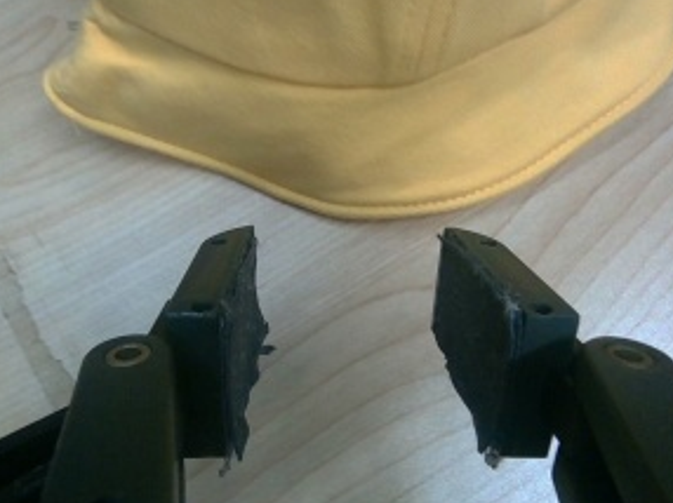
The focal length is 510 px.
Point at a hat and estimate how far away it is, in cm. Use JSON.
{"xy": [380, 92], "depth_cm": 13.5}
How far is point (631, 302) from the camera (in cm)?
15.1
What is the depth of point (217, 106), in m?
0.141
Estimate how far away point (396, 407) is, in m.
0.147
